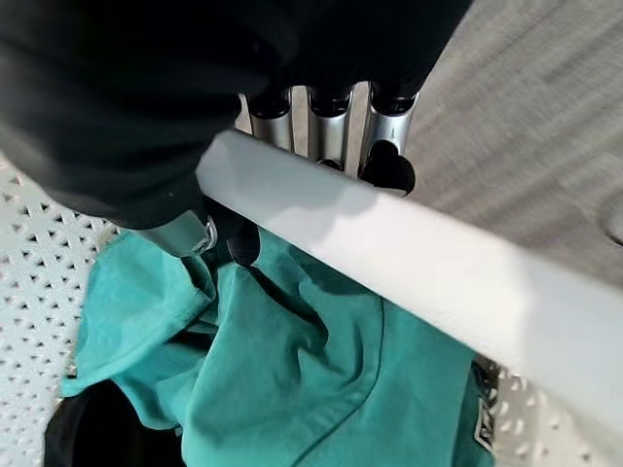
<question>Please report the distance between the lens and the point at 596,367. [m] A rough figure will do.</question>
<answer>0.06 meters</answer>
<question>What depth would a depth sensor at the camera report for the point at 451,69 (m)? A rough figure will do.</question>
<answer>0.65 meters</answer>
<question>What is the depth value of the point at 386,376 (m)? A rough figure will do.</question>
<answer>0.15 meters</answer>
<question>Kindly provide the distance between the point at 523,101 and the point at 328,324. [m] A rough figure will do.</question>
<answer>0.66 meters</answer>
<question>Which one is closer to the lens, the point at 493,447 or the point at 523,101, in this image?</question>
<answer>The point at 493,447</answer>
